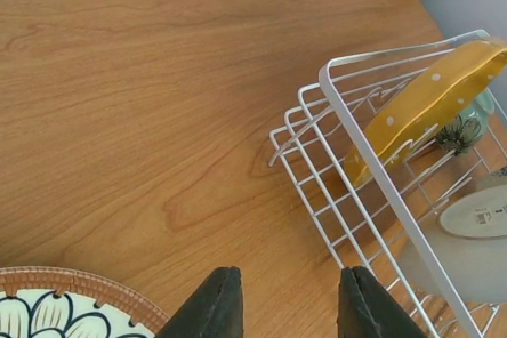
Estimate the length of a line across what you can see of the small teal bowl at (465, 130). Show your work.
True size ≈ 8.7 cm
Edges: (444, 149), (493, 104)
Size in pixels = √((493 - 444)² + (149 - 104)²) = 67 px
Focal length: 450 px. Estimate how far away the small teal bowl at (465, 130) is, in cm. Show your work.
Distance = focal length · true size / size in pixels = 450 · 8.7 / 67 = 58.4 cm
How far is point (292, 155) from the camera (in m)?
0.433
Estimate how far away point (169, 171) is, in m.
0.341
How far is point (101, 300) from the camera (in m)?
0.247
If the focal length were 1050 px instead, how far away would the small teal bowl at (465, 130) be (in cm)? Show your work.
Distance = focal length · true size / size in pixels = 1050 · 8.7 / 67 = 136.3 cm
